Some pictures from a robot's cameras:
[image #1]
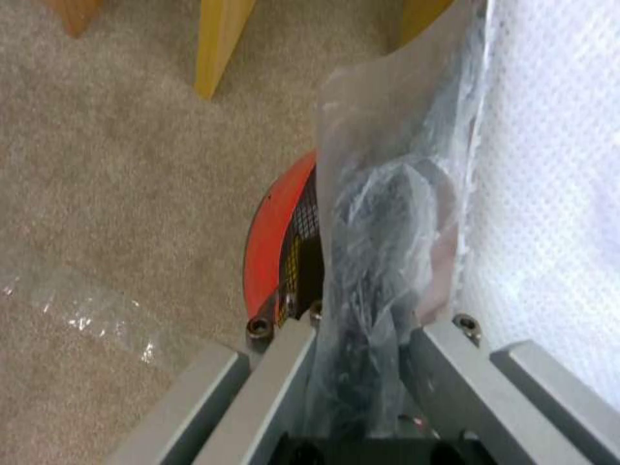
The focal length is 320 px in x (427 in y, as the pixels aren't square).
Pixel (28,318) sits 30.7 cm from the camera.
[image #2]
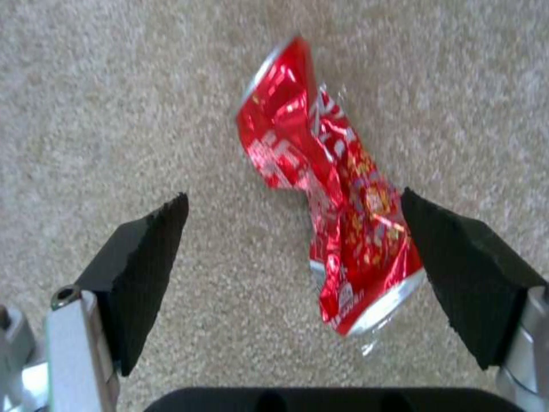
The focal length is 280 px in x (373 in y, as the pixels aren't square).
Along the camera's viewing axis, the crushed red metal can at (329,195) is 15.2 cm out.
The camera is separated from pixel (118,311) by 7.5 cm.
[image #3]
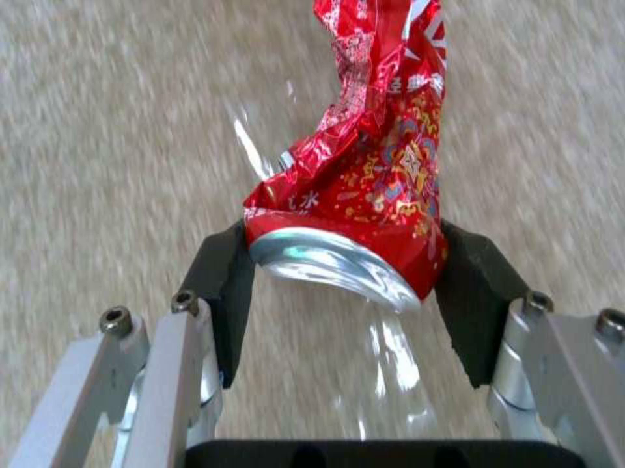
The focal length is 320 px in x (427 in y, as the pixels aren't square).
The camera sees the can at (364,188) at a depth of 10.3 cm.
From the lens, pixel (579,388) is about 6.0 cm away.
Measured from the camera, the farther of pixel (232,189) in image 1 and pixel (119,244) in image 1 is pixel (232,189) in image 1.
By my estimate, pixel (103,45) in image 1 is 39.6 cm from the camera.
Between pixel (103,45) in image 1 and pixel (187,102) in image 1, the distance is 11.1 cm.
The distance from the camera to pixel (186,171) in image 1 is 39.9 cm.
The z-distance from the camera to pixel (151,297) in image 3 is 14.7 cm.
